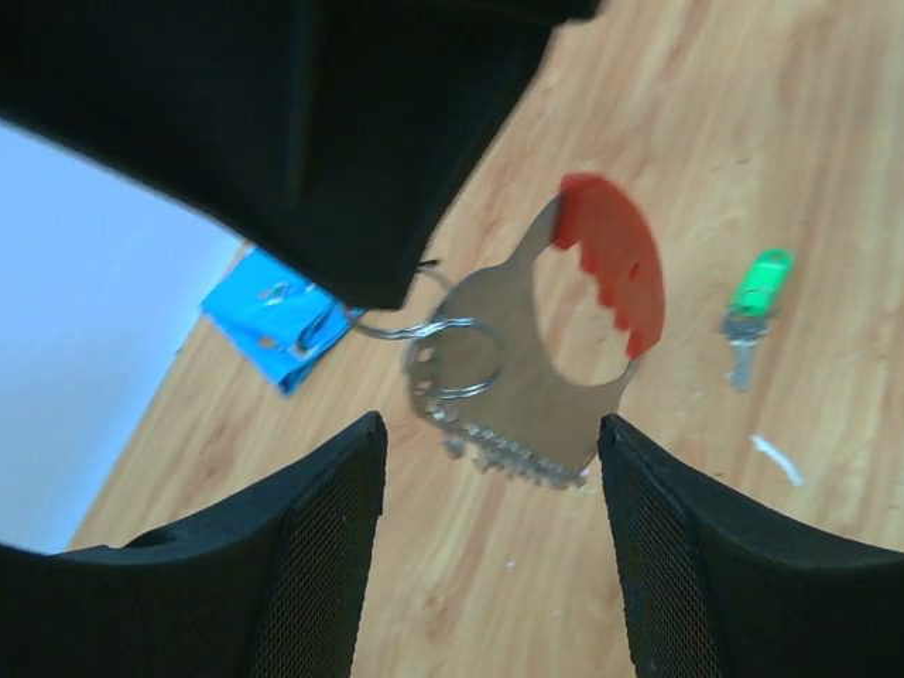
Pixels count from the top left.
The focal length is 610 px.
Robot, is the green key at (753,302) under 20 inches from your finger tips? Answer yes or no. yes
